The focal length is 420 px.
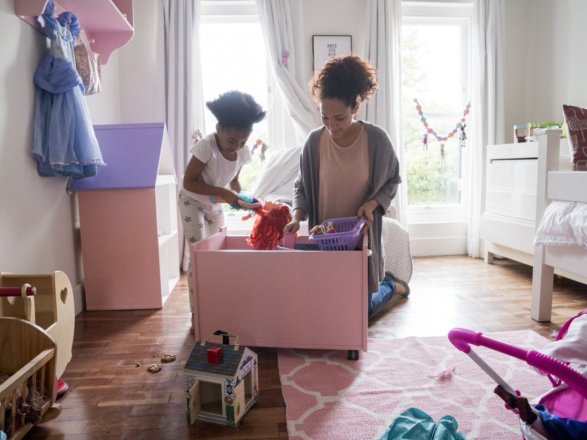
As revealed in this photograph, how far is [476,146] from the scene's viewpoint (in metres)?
3.54

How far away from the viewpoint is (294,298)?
162 cm

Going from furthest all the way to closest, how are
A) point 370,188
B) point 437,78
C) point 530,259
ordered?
point 437,78
point 530,259
point 370,188

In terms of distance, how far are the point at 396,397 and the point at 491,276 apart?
74.5 inches

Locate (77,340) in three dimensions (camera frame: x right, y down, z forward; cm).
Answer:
(-100, 56, 191)

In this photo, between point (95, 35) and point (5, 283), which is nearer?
point (5, 283)

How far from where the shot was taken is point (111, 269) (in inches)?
90.3

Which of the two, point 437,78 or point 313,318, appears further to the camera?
point 437,78

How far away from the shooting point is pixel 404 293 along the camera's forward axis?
2.49 metres

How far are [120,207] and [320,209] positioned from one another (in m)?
1.17

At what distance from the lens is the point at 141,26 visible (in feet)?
10.8

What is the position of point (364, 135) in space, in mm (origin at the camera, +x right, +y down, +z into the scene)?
(287, -344, 1692)

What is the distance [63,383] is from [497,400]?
1.48 meters

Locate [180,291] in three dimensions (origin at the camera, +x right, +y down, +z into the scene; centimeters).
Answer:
(-74, 47, 272)

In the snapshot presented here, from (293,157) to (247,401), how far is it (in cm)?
215

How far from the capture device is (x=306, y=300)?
5.29ft

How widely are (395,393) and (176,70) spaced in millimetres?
2862

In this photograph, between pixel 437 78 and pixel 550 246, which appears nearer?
pixel 550 246

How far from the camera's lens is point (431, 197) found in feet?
12.6

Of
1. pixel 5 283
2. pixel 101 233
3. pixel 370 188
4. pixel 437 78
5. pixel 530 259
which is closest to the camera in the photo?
pixel 5 283

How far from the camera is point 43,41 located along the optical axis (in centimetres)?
201

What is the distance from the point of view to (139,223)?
2.27 meters

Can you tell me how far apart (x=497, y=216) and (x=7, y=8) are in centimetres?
321
